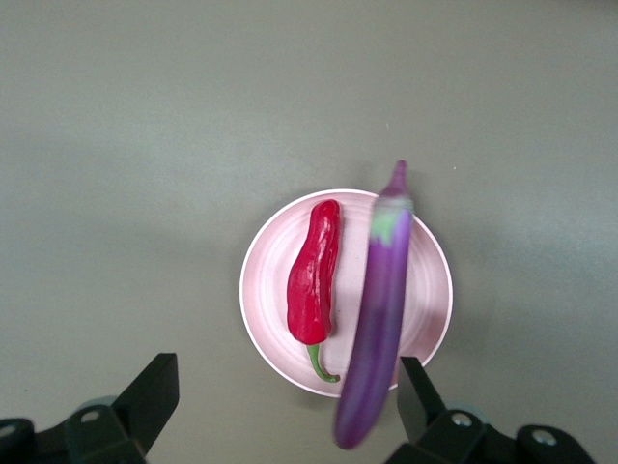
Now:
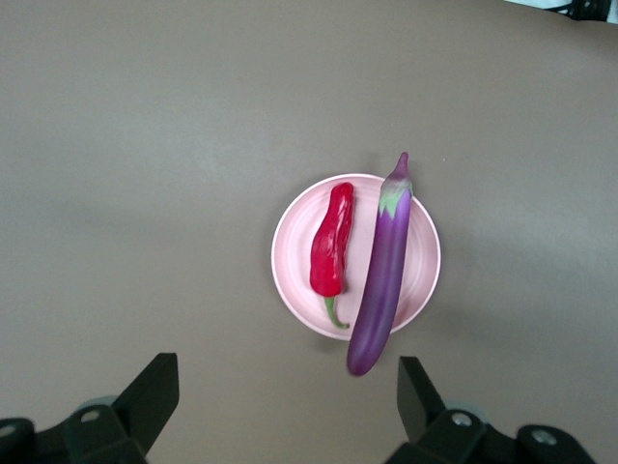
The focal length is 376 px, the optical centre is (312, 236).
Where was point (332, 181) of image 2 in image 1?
[313, 198]
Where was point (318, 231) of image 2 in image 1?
[295, 262]
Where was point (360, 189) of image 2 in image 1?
[348, 208]
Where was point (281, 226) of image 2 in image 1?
[251, 255]
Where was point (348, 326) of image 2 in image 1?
[337, 378]
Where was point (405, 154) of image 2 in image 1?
[402, 163]
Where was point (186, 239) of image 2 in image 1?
[142, 270]
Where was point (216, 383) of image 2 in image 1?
[181, 443]
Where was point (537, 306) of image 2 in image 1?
[580, 353]
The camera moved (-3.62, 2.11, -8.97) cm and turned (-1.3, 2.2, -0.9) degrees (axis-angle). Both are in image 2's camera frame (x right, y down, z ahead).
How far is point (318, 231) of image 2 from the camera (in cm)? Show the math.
Same point in image 1: (295, 262)
Lens distortion: small
Corrected for the turn = (295, 262) rotated by (1.3, -2.2, 0.9) degrees = (280, 253)
Disparity in x = 280 - 318 = -38 px
Pixels from centre = 280 - 312 = -32 px
Depth = (focal length * move right - pixels from centre * move ahead) / disparity = (376 * (-3.62) - (-32) * (-8.97)) / (-38) = (-1361.12 - 287.04) / (-38) = -1648.16 / (-38) = 43.4 cm
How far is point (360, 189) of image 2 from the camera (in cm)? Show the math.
Same point in image 1: (348, 208)
Lens distortion: small
Corrected for the turn = (348, 208) rotated by (1.3, -2.2, 0.9) degrees = (334, 200)
Disparity in x = 334 - 360 = -26 px
Pixels from centre = 334 - 312 = 22 px
Depth = (focal length * move right - pixels from centre * move ahead) / disparity = (376 * (-3.62) - 22 * (-8.97)) / (-26) = (-1361.12 - (-197.34)) / (-26) = -1163.78 / (-26) = 44.8 cm
